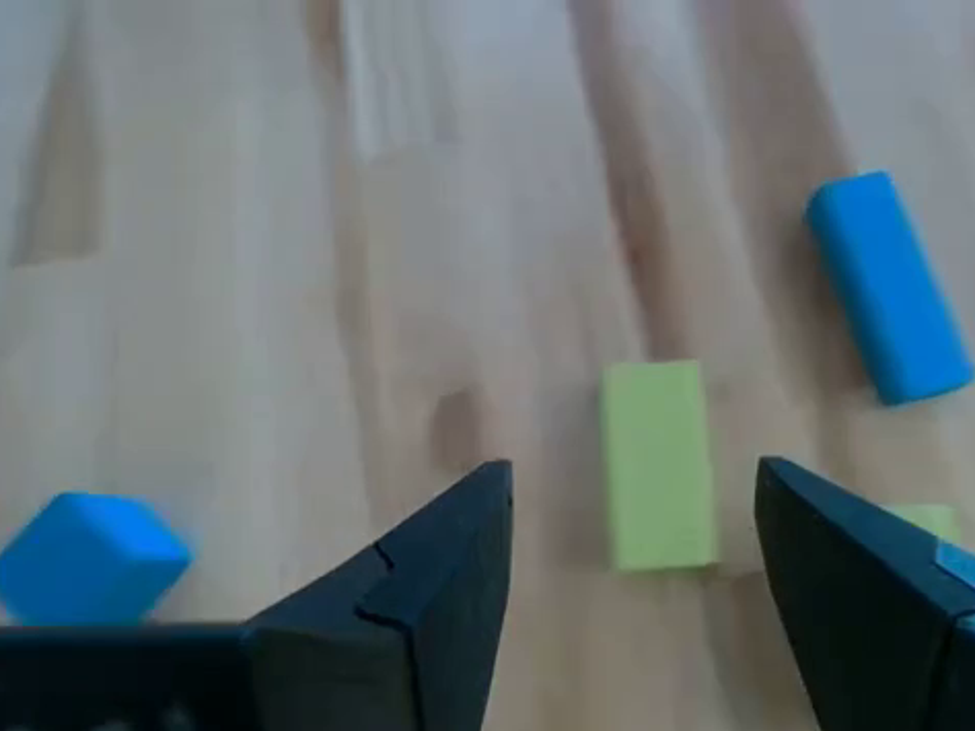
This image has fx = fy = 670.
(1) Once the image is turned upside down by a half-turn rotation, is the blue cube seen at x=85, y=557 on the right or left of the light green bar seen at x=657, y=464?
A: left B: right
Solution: B
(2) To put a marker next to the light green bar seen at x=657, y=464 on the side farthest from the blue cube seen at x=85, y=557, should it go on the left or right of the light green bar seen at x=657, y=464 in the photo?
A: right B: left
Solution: A
